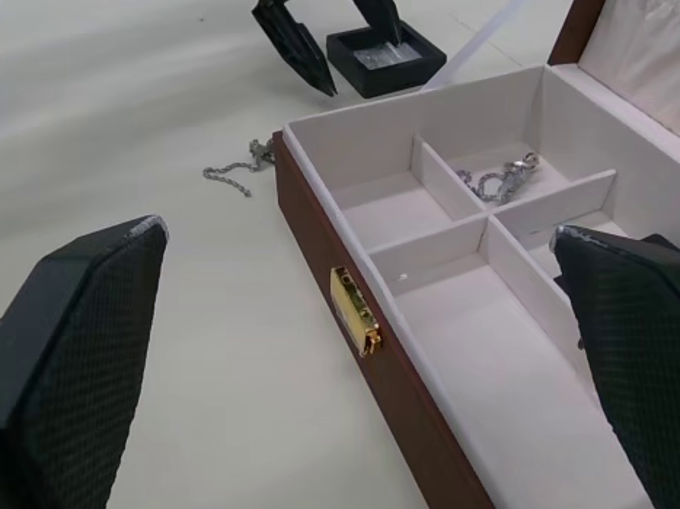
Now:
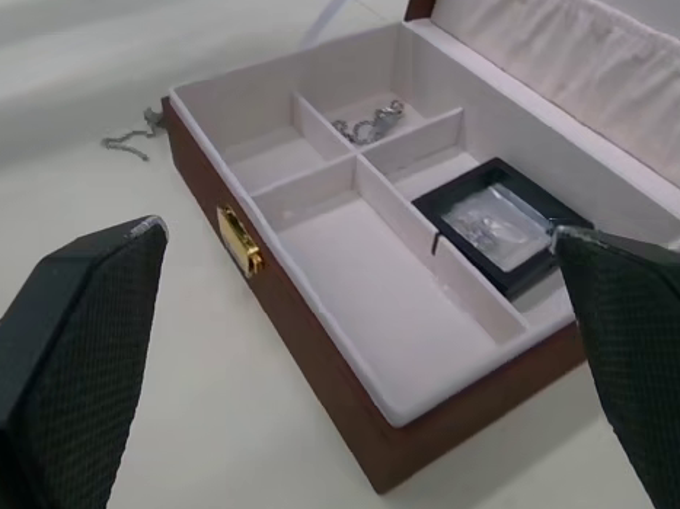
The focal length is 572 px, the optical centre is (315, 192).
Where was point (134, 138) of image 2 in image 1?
[237, 171]
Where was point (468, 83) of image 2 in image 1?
[626, 142]
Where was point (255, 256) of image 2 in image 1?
[374, 334]
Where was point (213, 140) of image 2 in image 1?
[323, 181]
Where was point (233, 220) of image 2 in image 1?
[350, 287]
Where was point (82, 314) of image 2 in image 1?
on the gripper
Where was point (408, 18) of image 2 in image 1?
[552, 62]
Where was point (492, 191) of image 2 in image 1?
hidden
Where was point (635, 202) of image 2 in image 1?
out of view
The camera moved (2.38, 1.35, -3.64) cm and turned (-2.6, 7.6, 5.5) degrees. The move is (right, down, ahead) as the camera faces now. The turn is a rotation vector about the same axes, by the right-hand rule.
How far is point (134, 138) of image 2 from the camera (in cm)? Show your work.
In image 1: (237, 171)
Lens distortion: small
Without the rotation = (237, 171) rotated by (2.6, -7.6, -5.5) degrees = (155, 156)
Disparity in x = 155 - 134 = 21 px
Pixels from centre = 155 - 315 = -160 px
Depth = (focal length * move right - pixels from centre * move ahead) / disparity = (572 * 2.38 - (-160) * (-3.64)) / 21 = (1361.36 - 582.4) / 21 = 778.96 / 21 = 37.1 cm
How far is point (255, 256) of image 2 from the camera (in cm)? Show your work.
In image 1: (374, 334)
Lens distortion: small
Without the rotation = (374, 334) rotated by (2.6, -7.6, -5.5) degrees = (310, 303)
Disparity in x = 310 - 255 = 55 px
Pixels from centre = 310 - 315 = -5 px
Depth = (focal length * move right - pixels from centre * move ahead) / disparity = (572 * 2.38 - (-5) * (-3.64)) / 55 = (1361.36 - 18.2) / 55 = 1343.16 / 55 = 24.4 cm
